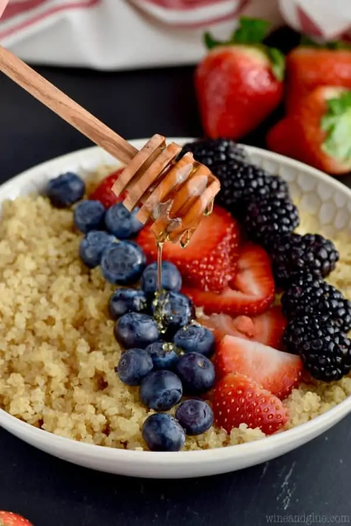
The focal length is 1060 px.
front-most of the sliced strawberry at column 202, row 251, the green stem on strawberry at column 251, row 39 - The sliced strawberry
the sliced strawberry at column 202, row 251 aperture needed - 1.2 inches
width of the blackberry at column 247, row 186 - 0.9 inches
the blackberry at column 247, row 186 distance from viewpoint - 14.7 inches
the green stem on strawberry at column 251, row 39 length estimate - 1.4 inches
